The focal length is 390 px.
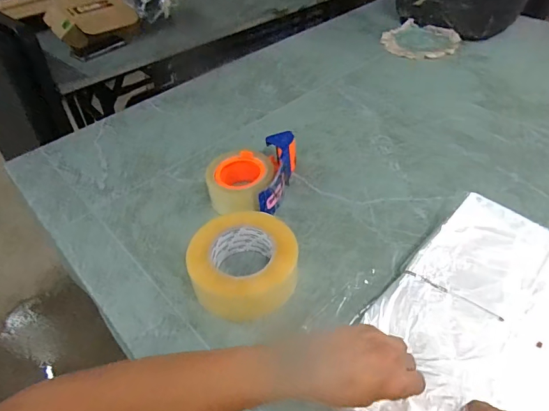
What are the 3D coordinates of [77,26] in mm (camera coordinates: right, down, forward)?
(-727, -661, 1453)

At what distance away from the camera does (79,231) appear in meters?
0.588

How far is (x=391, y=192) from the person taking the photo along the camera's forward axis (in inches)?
24.24

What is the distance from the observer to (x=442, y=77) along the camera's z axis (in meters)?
0.877

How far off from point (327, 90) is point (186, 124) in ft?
1.051

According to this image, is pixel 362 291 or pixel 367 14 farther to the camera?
pixel 367 14

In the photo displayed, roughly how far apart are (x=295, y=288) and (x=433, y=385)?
0.588 ft

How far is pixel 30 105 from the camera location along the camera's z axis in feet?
4.166

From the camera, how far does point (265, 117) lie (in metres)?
0.789

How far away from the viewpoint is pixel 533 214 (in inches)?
22.30

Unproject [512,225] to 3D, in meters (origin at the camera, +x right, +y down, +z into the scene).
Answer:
(0.305, 0.026, 0.503)

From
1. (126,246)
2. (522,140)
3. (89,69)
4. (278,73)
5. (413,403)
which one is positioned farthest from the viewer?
(89,69)

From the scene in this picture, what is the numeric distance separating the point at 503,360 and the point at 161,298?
38.1 centimetres

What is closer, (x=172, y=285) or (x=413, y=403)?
(x=413, y=403)

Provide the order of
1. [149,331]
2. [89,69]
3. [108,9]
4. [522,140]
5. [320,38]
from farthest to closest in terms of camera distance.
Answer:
[108,9], [89,69], [320,38], [522,140], [149,331]

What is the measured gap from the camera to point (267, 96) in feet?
2.794

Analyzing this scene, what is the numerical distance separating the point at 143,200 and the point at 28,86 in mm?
915

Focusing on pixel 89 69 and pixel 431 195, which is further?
pixel 89 69

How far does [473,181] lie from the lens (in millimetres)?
619

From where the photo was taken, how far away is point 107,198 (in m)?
0.643

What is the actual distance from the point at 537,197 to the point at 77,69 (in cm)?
141.2

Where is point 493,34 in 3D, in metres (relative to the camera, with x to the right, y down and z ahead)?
(0.552, -0.432, 0.994)

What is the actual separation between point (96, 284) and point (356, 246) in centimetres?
34.9
